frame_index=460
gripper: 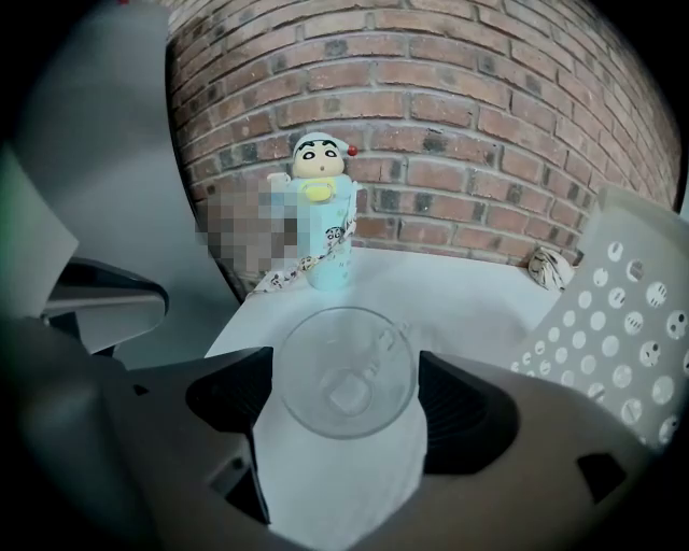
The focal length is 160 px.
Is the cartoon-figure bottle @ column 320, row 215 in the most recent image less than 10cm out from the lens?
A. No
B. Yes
A
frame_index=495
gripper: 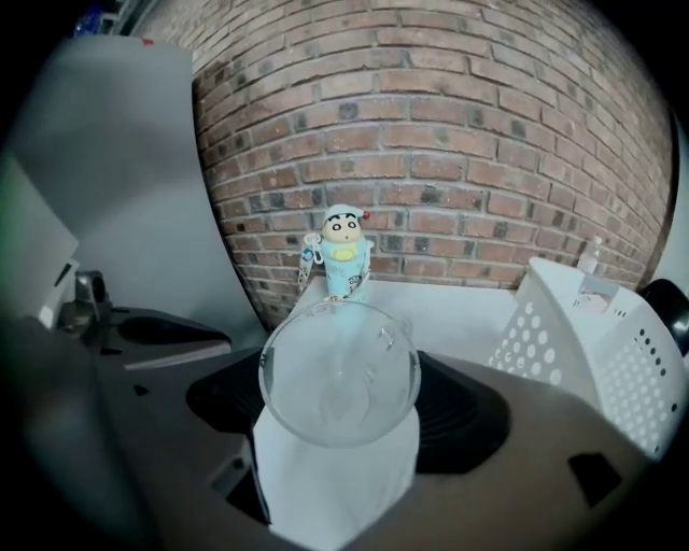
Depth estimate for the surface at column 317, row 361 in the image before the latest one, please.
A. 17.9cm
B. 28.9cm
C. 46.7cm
A
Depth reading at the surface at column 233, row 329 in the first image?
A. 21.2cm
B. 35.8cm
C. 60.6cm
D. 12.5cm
A
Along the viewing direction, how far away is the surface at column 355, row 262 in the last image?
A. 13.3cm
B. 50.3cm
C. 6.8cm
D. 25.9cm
D
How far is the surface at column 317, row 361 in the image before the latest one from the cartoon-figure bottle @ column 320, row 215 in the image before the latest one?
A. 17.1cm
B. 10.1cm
A
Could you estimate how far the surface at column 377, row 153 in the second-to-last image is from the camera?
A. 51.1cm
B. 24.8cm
B
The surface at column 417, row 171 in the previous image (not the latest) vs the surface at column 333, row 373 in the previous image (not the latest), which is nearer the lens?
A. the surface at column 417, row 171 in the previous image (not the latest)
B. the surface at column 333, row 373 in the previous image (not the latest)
B
